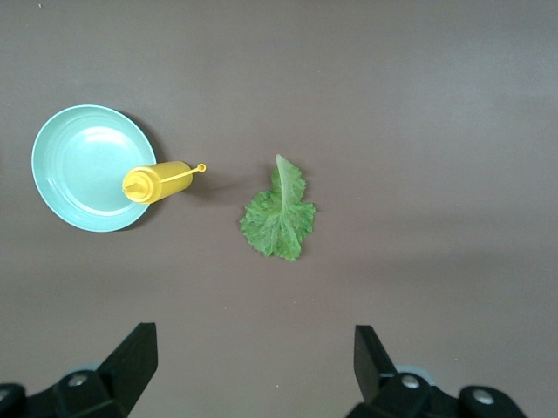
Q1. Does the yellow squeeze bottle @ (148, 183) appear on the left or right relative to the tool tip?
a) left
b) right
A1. a)

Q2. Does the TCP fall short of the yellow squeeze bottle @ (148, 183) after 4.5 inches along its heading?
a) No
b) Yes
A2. b)

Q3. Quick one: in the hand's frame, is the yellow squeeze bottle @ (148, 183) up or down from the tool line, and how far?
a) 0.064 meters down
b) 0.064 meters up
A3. b)

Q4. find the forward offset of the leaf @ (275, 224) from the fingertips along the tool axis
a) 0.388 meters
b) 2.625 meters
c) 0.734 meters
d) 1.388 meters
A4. a)

